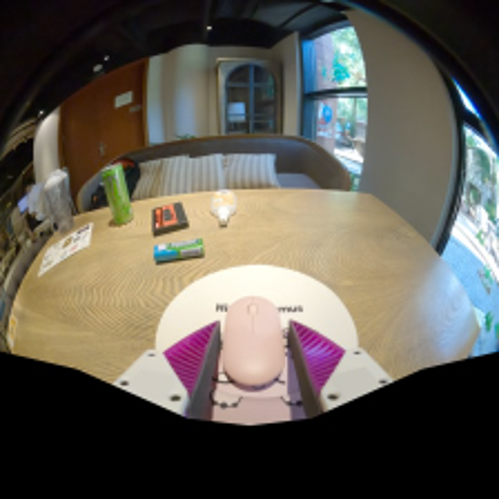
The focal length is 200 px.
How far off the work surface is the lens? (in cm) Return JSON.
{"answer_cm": 19.6}
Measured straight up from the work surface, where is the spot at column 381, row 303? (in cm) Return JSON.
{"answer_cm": 0.0}
